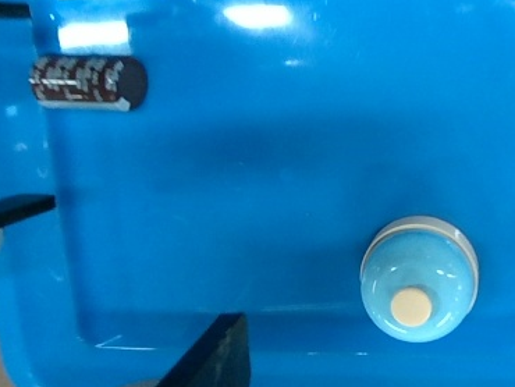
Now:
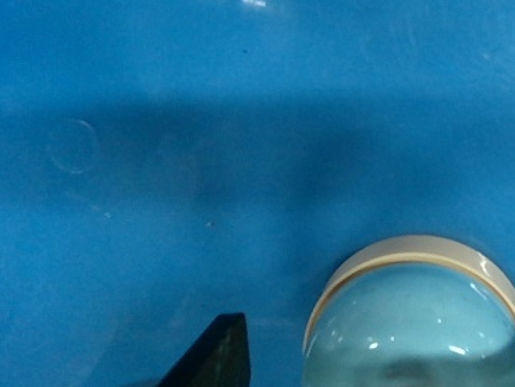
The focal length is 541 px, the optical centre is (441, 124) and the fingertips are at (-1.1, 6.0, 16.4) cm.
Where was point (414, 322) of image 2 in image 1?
[415, 256]
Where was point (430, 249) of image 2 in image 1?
[426, 223]
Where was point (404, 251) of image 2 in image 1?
[412, 223]
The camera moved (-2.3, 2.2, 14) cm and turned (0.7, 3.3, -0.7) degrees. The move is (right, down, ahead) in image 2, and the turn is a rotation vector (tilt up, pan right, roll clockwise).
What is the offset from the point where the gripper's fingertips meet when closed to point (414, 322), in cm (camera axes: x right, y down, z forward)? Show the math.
Same point in image 1: (415, 256)
Lens distortion: small
Corrected for the turn = (415, 256) rotated by (-0.7, -3.3, 0.7) degrees = (382, 263)
Parallax in y = 263 - 322 = -59 px
Pixels from centre = 263 - 124 = 139 px
Depth = (focal length · move down - pixels from centre · move ahead) / parallax = (541 · 2.2 - 139 · 14) / (-59) = (1190.2 - 1946) / (-59) = -755.8 / (-59) = 12.8 cm
Right of the camera = (x - centre x) · depth / focal length = (414 - 441) · 12.8 / 541 = -0.6 cm
Down from the camera = (y - centre y) · depth / focal length = (322 - 124) · 12.8 / 541 = 4.7 cm
Offset = (right, down, depth) - fingertips = (-0.6, 4.7, 12.8) - (-1.1, 6.0, 16.4) = (0.5, -1.3, -3.6) cm
Between the fingers? maybe
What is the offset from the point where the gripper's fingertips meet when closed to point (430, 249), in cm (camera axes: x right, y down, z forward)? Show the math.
Same point in image 1: (426, 223)
Lens distortion: small
Corrected for the turn = (426, 223) rotated by (-0.7, -3.3, 0.7) degrees = (393, 230)
Parallax in x = 393 - 430 = -37 px
Pixels from centre = 393 - 441 = -48 px
Depth = (focal length · move right - pixels from centre · move ahead) / parallax = (541 · (-2.3) - (-48) · 14) / (-37) = (-1244.3 - (-672)) / (-37) = -572.3 / (-37) = 15.5 cm
Right of the camera = (x - centre x) · depth / focal length = (430 - 441) · 15.5 / 541 = -0.3 cm
Down from the camera = (y - centre y) · depth / focal length = (249 - 124) · 15.5 / 541 = 3.6 cm
Offset = (right, down, depth) - fingertips = (-0.3, 3.6, 15.5) - (-1.1, 6.0, 16.4) = (0.8, -2.4, -0.9) cm
Between the fingers? no
